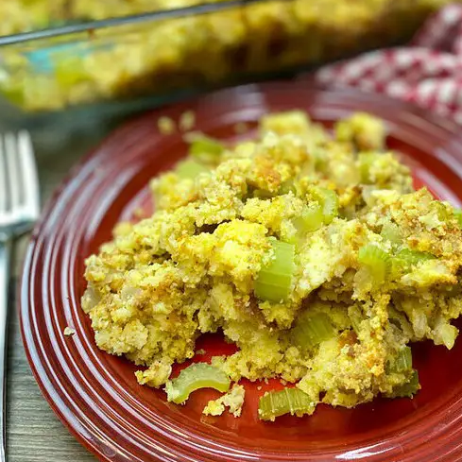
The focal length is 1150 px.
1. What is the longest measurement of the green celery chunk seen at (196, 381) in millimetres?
19 millimetres
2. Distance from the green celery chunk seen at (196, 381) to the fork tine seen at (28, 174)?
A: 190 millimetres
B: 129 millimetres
B: 129 millimetres
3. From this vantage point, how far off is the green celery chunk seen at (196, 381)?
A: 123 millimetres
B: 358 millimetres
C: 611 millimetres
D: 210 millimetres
B: 358 millimetres
